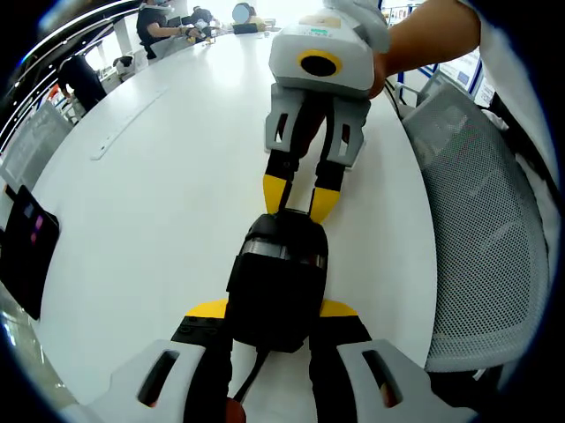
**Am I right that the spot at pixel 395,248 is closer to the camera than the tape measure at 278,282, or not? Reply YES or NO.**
NO

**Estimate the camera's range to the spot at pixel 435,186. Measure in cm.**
22.9 centimetres

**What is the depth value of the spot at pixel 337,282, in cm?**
16.1 centimetres

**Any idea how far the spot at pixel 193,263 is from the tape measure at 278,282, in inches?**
4.9 inches

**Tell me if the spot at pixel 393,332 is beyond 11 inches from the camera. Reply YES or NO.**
NO

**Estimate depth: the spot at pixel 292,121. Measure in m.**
0.148 metres

